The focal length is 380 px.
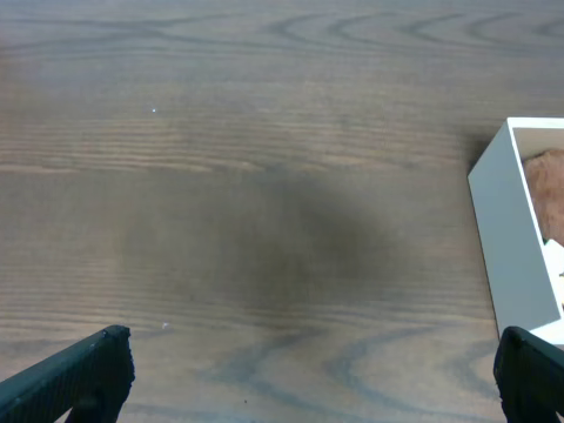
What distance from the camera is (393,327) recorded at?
35.7 cm

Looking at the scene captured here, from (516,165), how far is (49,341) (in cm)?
45.5

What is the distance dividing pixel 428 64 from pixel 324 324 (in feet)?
1.261

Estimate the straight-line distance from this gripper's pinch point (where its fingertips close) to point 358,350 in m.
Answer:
0.279

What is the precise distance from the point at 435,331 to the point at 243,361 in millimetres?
182

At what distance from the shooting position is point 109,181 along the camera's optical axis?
17.87 inches

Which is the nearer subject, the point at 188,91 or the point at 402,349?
the point at 402,349

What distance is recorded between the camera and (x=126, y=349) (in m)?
0.098

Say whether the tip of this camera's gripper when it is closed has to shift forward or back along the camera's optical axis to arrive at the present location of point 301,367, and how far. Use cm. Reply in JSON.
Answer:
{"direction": "forward", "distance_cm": 25.1}

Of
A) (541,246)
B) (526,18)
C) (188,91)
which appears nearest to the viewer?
(541,246)

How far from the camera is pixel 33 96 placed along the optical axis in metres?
0.526

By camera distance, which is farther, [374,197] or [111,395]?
[374,197]

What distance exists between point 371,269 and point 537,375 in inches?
12.20

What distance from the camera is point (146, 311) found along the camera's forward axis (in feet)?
1.245

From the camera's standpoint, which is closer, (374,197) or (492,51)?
(374,197)

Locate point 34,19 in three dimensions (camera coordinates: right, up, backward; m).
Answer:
(-0.376, 0.293, -0.603)

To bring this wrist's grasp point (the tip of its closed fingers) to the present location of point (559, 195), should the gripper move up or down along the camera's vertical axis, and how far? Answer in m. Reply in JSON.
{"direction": "up", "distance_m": 0.048}

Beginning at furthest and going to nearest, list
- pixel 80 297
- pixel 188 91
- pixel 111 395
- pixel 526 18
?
pixel 526 18 > pixel 188 91 > pixel 80 297 > pixel 111 395

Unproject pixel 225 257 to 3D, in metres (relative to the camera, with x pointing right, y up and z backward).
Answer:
(-0.058, -0.048, -0.401)

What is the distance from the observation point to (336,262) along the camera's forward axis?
39.0cm

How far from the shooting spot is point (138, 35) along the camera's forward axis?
22.60 inches

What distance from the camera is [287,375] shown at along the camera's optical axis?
0.344 m

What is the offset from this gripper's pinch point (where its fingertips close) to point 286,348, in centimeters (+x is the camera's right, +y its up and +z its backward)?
(-0.1, -9.4, -26.0)

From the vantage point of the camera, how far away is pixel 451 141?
1.486 ft

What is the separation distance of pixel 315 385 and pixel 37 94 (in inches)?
20.03

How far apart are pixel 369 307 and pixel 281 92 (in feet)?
0.979

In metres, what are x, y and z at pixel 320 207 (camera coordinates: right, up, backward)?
(0.043, 0.005, -0.422)
